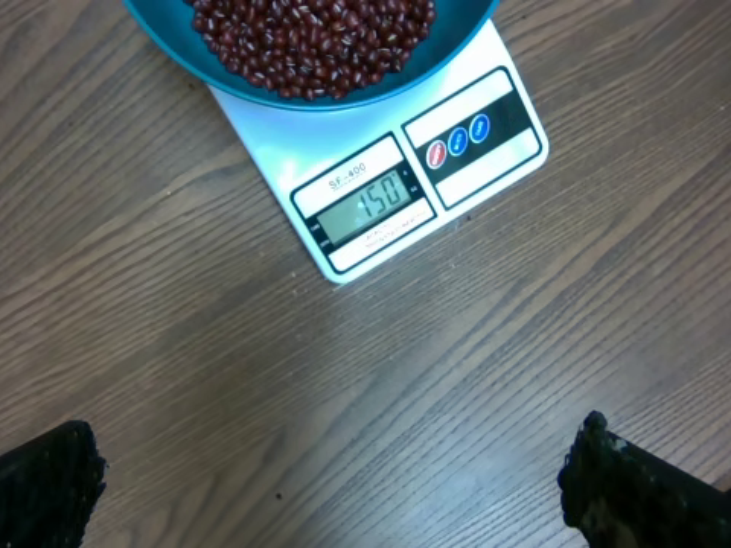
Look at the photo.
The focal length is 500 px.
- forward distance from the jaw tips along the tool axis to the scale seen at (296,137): 20.7 cm
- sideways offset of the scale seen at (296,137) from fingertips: left: 2.5 cm
